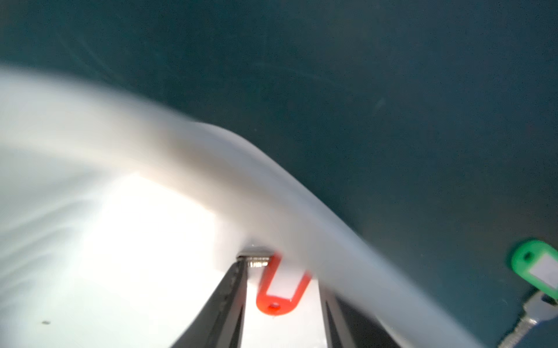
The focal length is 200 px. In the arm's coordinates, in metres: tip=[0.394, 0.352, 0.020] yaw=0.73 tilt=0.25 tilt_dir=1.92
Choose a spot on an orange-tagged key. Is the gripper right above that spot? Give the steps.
Orange-tagged key: at (282, 291)
Where the gripper would land: (278, 281)
Gap right in the image ≈ 0.001 m
Gap up in the image ≈ -0.003 m
Image right, in the arm's axes = (cos(yaw), sin(yaw)) = (cos(0.73), sin(0.73)) = (0.745, 0.667)
Image up, in the arm's axes = (-sin(yaw), cos(yaw)) = (-0.667, 0.745)
Move = gap right · image right + gap up · image up = 0.001 · (0.745, 0.667) + (-0.003) · (-0.667, 0.745) = (0.003, -0.002) m
Goal = tip + move = (0.394, 0.352) + (0.003, -0.002) = (0.397, 0.350) m
Length of the move = √(0.003² + (-0.002)²) = 0.004 m
Lined up (within 0.02 m)? 0.004 < 0.02, so yes
